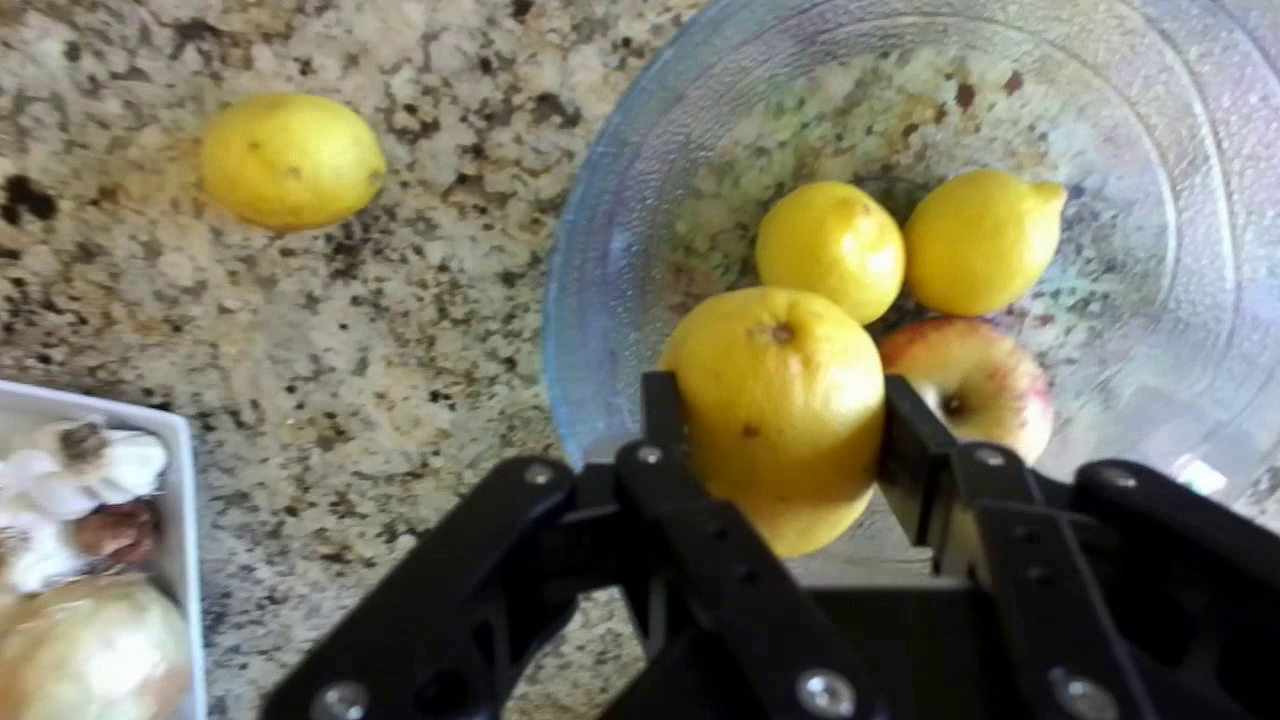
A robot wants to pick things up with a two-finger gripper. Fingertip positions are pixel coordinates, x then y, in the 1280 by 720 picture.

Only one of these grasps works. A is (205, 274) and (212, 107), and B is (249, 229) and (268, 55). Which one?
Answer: B

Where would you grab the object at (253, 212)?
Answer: [[248, 66], [349, 242]]

